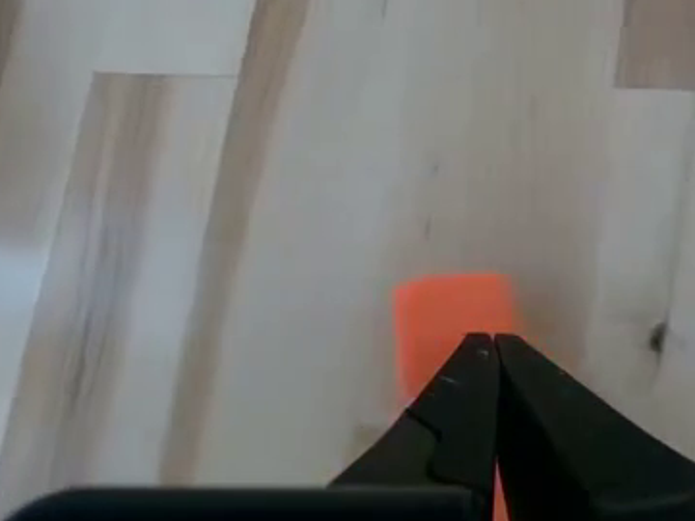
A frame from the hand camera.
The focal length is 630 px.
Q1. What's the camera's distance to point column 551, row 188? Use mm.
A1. 116 mm.

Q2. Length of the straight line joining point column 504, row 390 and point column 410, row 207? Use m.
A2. 0.050 m.

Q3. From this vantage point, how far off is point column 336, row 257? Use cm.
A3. 12.9 cm.

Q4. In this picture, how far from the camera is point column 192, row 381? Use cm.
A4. 13.9 cm.

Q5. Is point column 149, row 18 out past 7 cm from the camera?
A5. Yes.

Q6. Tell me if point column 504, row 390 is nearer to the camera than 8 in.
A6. Yes.

